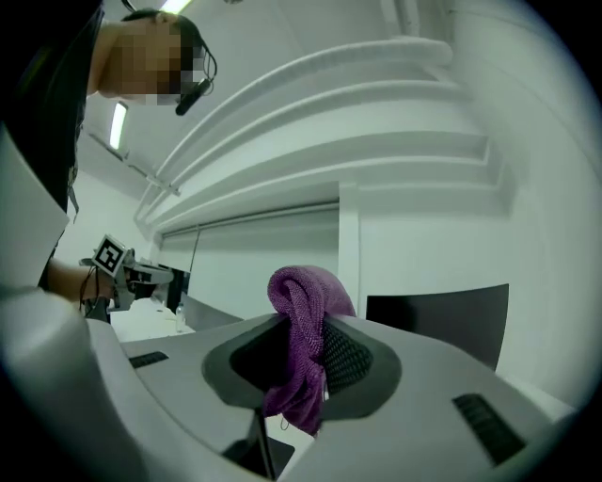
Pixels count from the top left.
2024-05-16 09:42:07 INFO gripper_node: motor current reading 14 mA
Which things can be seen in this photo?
A gripper holding a cloth, a person wearing a headset, a device with a square marker, a dark panel, ceiling lights and pale walls are in view.
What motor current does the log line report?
14 mA
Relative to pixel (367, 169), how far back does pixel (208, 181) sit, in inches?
Something like 18.7 inches.
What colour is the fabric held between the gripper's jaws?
Purple
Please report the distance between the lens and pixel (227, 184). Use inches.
Somewhere near 44.7 inches.
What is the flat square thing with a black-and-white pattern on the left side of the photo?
It is a fiducial marker attached to a device.
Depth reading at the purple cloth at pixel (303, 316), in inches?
3.7 inches from the camera.
